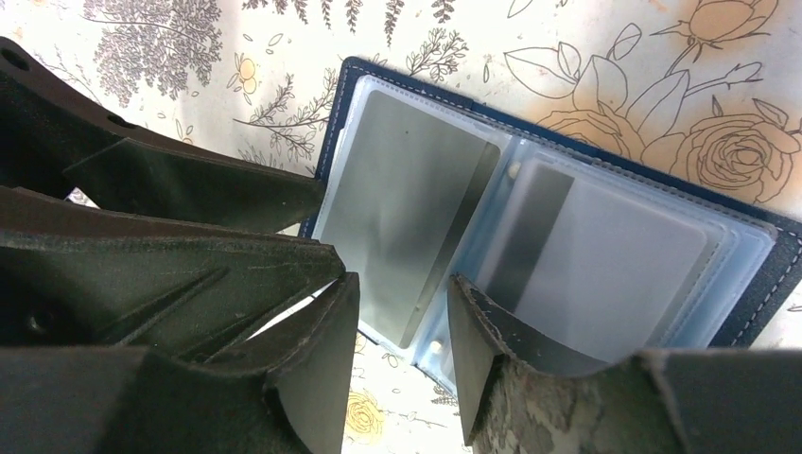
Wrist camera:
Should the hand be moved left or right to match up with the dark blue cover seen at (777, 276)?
right

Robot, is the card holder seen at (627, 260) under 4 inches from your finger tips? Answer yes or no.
yes

